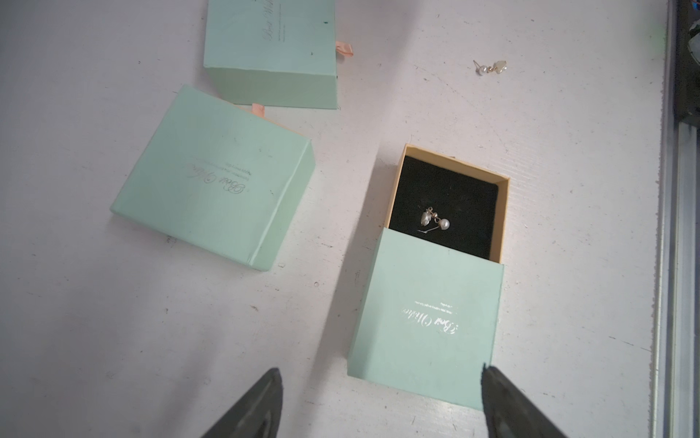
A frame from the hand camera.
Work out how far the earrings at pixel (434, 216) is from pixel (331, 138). 4.2 in
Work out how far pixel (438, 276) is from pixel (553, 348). 5.1 in
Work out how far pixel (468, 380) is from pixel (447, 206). 4.7 in
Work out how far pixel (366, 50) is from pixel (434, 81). 2.7 in
